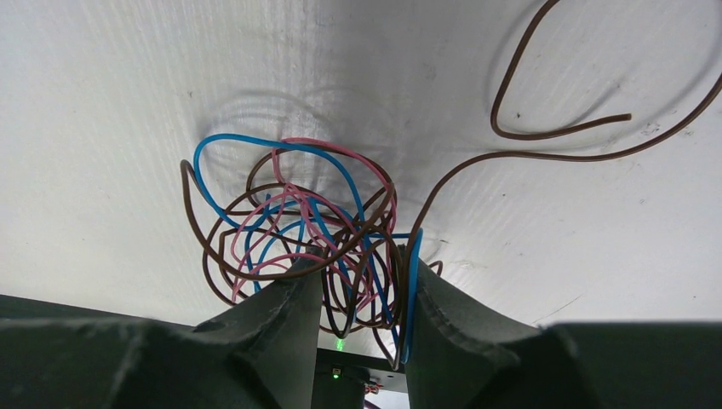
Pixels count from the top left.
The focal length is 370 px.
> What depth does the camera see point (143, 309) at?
about 28.6 cm
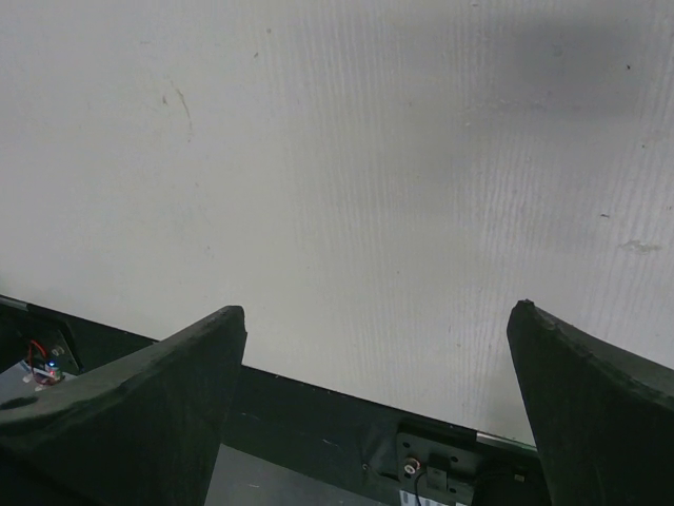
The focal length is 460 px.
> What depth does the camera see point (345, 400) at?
about 38.4 cm
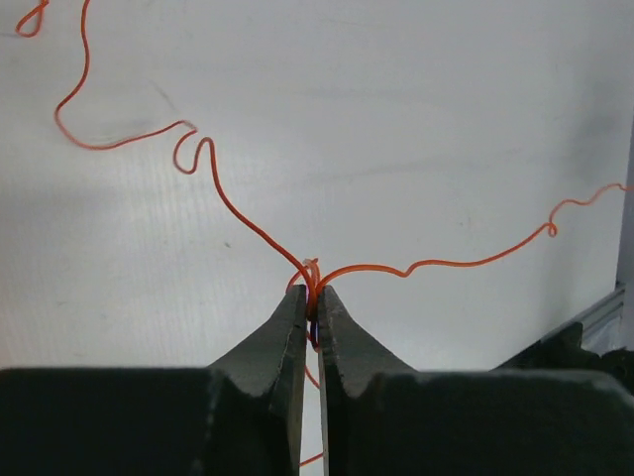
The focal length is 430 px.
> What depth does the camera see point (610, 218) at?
about 77.0 cm
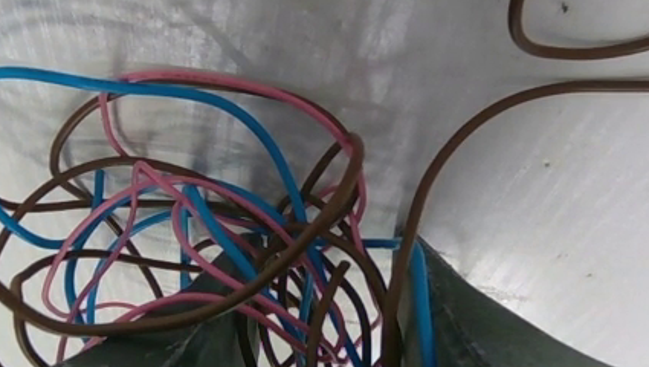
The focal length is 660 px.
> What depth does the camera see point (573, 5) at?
about 9.5 cm
